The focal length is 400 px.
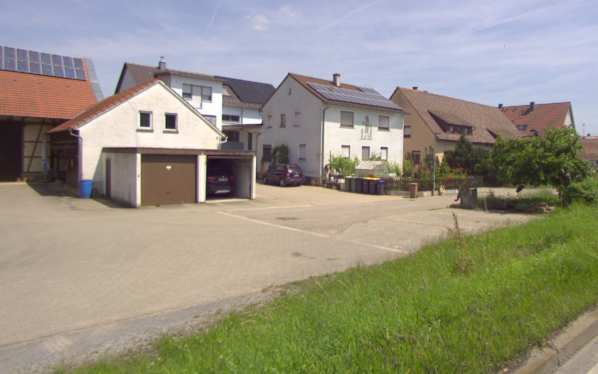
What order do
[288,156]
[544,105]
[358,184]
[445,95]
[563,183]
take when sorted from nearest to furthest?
[563,183]
[358,184]
[288,156]
[445,95]
[544,105]

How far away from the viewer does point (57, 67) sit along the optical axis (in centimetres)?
3385

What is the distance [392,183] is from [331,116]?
8.47 m

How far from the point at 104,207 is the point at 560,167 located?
1953cm

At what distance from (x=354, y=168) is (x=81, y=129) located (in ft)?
64.0

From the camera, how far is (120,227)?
486 inches

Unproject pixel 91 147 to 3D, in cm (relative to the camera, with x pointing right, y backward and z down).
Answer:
(-1102, -2150, -205)

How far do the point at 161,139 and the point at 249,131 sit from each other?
14.1 metres

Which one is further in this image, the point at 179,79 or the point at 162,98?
the point at 179,79

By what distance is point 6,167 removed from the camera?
1153 inches

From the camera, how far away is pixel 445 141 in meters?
42.4

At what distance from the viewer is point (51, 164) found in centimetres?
3056

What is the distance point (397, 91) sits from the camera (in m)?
45.2

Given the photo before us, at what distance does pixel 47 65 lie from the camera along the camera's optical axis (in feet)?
110

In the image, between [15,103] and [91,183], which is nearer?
[91,183]

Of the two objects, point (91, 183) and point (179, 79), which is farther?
point (179, 79)

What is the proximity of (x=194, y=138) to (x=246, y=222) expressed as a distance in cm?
1285

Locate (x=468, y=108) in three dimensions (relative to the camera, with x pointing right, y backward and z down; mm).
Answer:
(22670, -51719, -10105)

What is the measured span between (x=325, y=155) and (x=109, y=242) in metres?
23.2

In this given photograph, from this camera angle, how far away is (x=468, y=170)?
33082 millimetres

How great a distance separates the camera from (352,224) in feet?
44.0

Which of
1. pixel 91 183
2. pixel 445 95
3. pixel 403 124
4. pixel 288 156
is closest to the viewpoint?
pixel 91 183

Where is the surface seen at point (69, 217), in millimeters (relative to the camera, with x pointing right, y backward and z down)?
(-8271, -14764, 1026)
